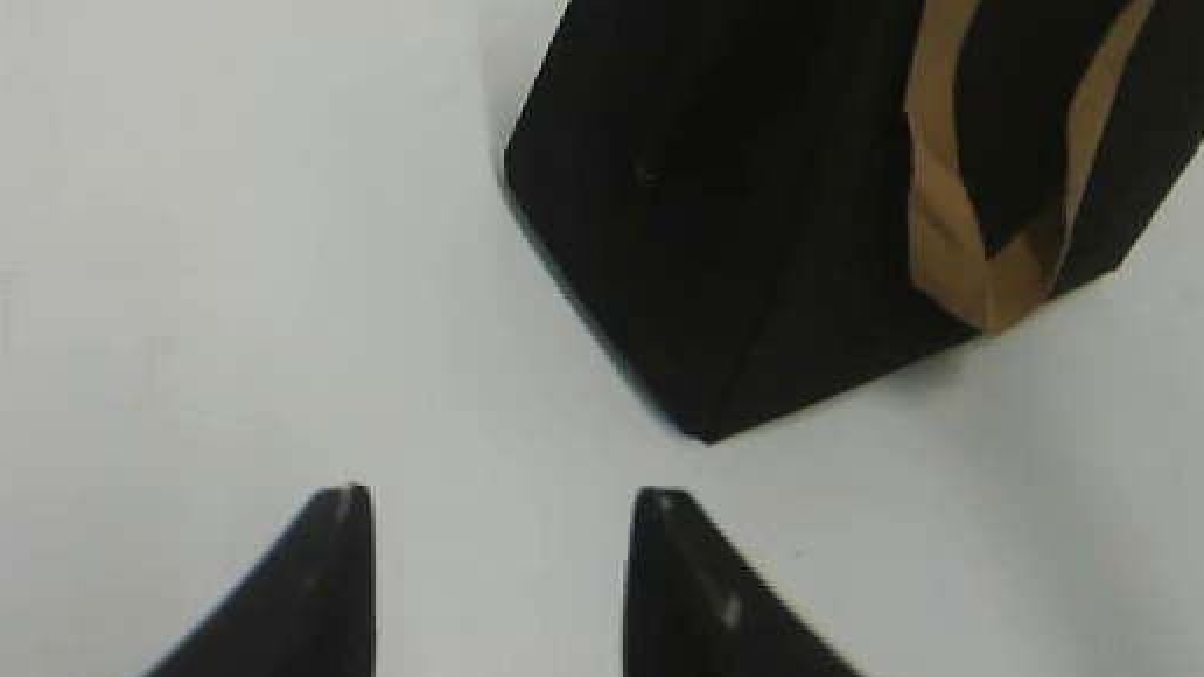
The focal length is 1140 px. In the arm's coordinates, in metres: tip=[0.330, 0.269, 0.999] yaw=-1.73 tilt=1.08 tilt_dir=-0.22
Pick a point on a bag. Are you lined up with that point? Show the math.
Bag: at (780, 136)
Where the gripper would land if it went straight down: below the image
Error right in the image ~ 0.094 m
Error up in the image ~ 0.190 m
Image right, in the arm's axes = (cos(yaw), sin(yaw)) = (cos(-1.73), sin(-1.73)) = (-0.159, -0.987)
Image up, in the arm's axes = (-sin(yaw), cos(yaw)) = (0.987, -0.159)
Move = error right * image right + error up * image up = 0.094 * (-0.159, -0.987) + 0.190 * (0.987, -0.159) = (0.173, -0.123) m
New position = tip + move = (0.330, 0.269) + (0.173, -0.123) = (0.503, 0.146) m
Distance to move = sqrt(0.173**2 + (-0.123)**2) = 0.212 m
Lined up (within 0.02 m)? 0.212 >= 0.02, so no
